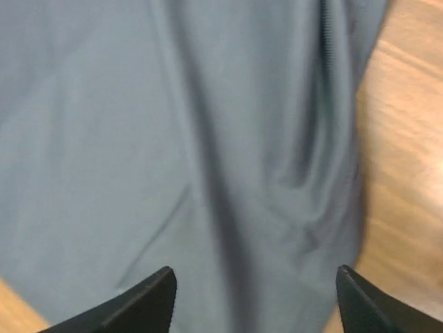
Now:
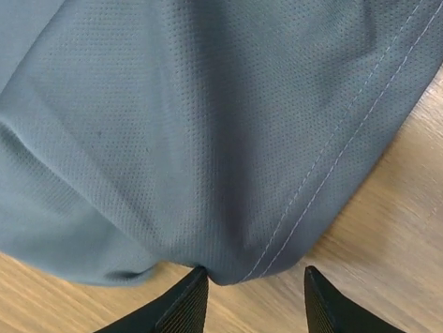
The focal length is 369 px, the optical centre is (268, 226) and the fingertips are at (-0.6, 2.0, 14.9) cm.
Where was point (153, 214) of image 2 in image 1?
out of view
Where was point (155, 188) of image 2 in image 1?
[199, 327]
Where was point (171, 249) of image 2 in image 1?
out of view
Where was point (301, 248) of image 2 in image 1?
out of view
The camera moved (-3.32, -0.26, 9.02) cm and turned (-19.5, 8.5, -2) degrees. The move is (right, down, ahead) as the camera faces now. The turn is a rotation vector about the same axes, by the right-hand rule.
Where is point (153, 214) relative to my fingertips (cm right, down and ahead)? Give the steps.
Same point in image 1: out of view, so can't triangulate
Estimated depth: about 13.3 cm
Right of the camera = (x - centre x) * depth / focal length = (153 - 268) * 13.3 / 369 = -4.1 cm
Down from the camera = (y - centre y) * depth / focal length = (214 - 226) * 13.3 / 369 = -0.4 cm
From the fingertips = (right, down, depth) - fingertips = (-4.1, -0.4, 13.3) - (-0.6, 2.0, 14.9) = (-3.5, -2.4, -1.6) cm
Would the fingertips close on that exact spot? no
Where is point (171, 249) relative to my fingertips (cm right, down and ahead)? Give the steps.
Same point in image 1: out of view, so can't triangulate
Estimated depth: about 13.6 cm
Right of the camera = (x - centre x) * depth / focal length = (171 - 268) * 13.6 / 369 = -3.6 cm
Down from the camera = (y - centre y) * depth / focal length = (249 - 226) * 13.6 / 369 = 0.8 cm
From the fingertips = (right, down, depth) - fingertips = (-3.6, 0.8, 13.6) - (-0.6, 2.0, 14.9) = (-3.0, -1.2, -1.3) cm
Would the fingertips close on that exact spot? maybe
